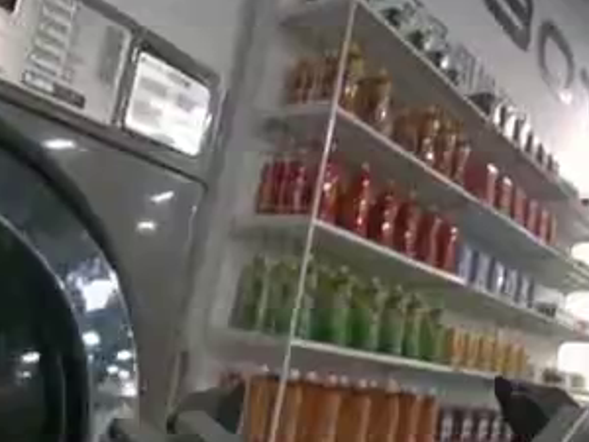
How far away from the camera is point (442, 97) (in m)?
2.31

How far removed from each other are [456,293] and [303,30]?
1.21m

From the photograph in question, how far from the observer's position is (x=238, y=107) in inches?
79.23

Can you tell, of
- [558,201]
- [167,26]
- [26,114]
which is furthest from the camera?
[558,201]

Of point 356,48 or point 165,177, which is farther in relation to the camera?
point 356,48

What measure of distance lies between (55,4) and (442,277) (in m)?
1.93

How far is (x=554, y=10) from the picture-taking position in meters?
4.06

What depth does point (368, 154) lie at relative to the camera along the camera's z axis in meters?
2.06

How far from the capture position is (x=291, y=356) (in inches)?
75.50

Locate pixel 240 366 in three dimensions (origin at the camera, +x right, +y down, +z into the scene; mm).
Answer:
(-165, 451, 2024)

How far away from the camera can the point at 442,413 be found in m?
2.65

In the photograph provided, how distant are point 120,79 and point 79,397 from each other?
0.33 metres

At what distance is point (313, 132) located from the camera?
1.94 m

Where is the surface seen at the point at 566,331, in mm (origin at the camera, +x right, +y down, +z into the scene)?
(1458, 589, 3362)

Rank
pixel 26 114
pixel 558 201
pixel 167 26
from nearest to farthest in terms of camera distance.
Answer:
pixel 26 114, pixel 167 26, pixel 558 201

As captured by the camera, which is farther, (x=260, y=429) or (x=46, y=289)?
(x=260, y=429)

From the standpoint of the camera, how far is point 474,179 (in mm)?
2645

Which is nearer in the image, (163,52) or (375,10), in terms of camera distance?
(163,52)

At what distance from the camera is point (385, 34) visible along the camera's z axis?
6.433ft

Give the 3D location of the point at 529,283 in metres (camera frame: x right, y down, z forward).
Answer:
(1.270, 0.340, 3.421)

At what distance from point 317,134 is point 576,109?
123.80 inches

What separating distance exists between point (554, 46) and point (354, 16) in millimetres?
2705

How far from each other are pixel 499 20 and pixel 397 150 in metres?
1.82
